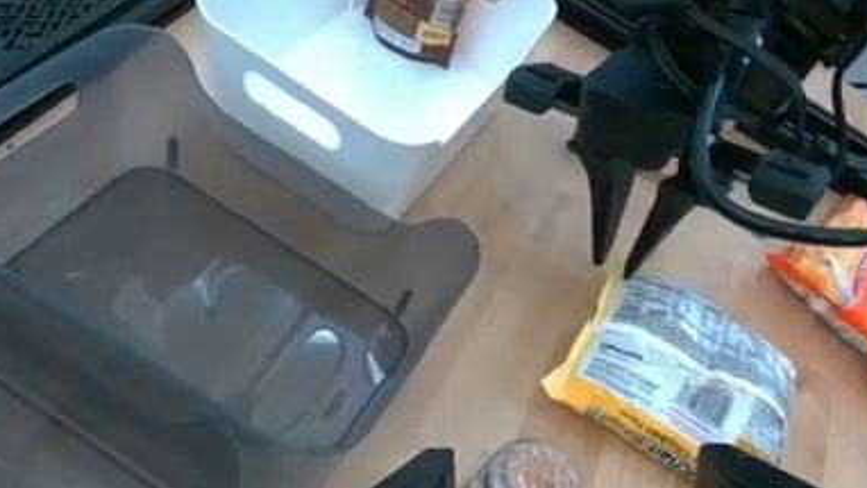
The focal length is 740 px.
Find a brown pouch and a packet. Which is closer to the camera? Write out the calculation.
Brown pouch: pixel (409, 1), depth ≈ 47.0 cm
Packet: pixel (670, 375), depth ≈ 39.7 cm
Depths: 39.7 < 47.0
Answer: packet
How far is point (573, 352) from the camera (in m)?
0.41
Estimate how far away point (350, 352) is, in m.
0.38
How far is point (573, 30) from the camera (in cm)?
60.1
